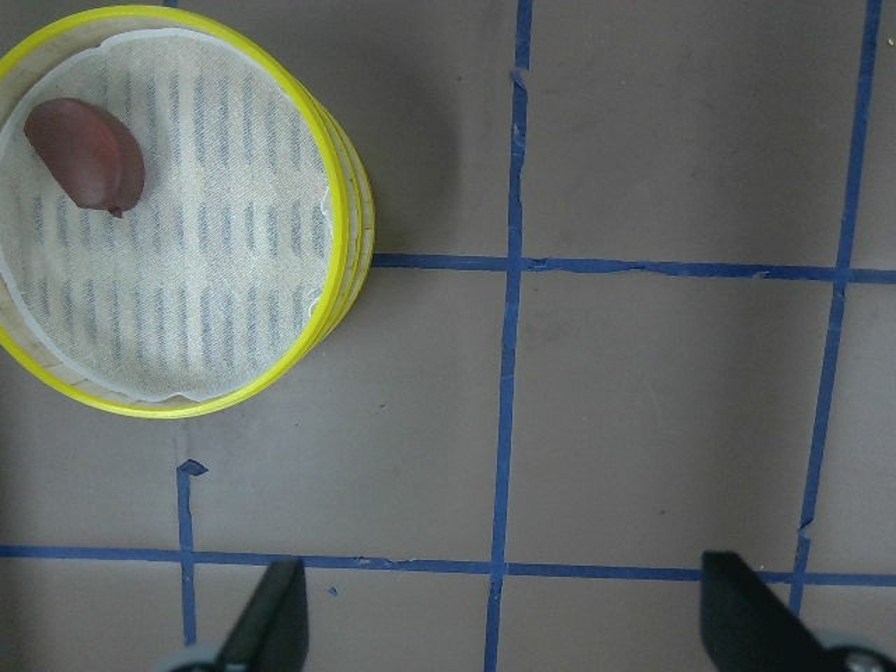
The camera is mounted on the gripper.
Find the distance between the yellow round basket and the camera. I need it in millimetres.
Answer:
about 368 millimeters
